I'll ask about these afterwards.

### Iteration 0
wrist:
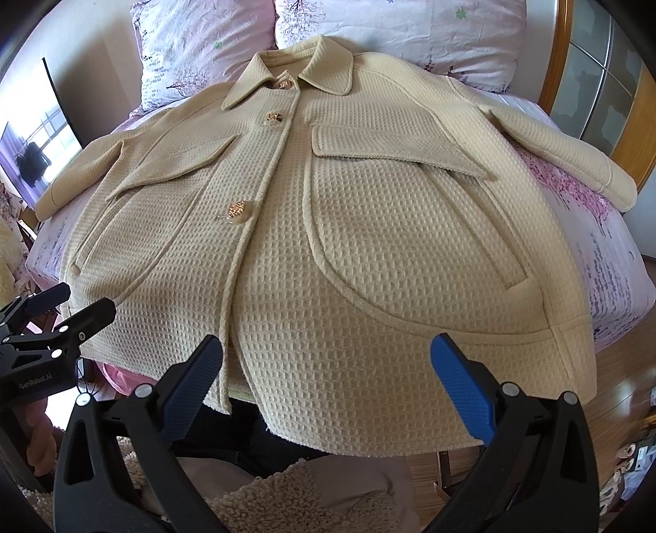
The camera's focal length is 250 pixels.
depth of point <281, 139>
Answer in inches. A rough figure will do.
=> 9 inches.

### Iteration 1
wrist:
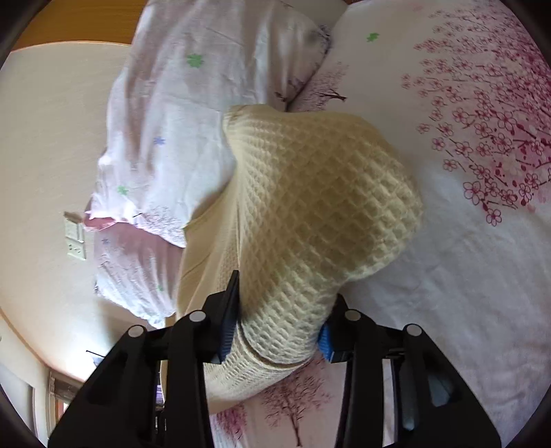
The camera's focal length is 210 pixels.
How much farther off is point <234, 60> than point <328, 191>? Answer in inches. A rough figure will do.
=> 6 inches.
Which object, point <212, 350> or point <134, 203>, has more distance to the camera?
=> Point <134, 203>.
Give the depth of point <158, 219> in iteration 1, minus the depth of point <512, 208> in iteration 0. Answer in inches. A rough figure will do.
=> 8 inches.
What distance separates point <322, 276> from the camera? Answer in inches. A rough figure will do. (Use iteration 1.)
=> 3 inches.
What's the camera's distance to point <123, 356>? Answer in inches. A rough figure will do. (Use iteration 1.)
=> 2 inches.
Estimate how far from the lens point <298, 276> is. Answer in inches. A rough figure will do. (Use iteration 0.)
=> 6 inches.
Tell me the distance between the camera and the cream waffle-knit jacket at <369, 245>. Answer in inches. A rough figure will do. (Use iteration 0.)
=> 6 inches.
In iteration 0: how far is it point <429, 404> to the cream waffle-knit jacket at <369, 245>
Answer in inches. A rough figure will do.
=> 4 inches.
